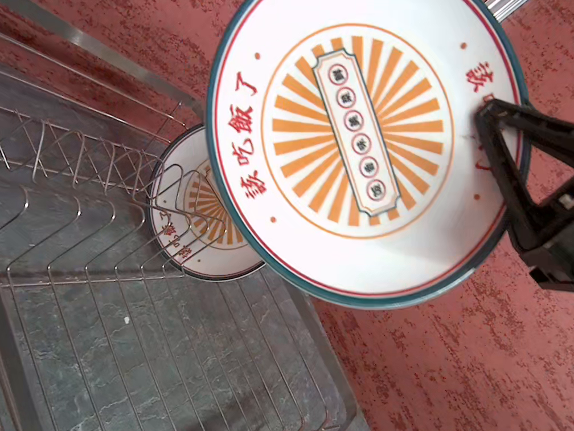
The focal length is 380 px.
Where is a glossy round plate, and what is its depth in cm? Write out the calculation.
Position in the image: (200, 238)
Edge pixels: (166, 151), (222, 280)
Size in the image = √((222 - 166)² + (280 - 151)²) = 141 px
Real size ≈ 16.1 cm
Distance = focal length × real size / size in the image = 380 × 16.1 / 141 = 43.4 cm
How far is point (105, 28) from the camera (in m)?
0.445
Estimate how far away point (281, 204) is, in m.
0.218
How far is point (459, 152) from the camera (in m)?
0.223
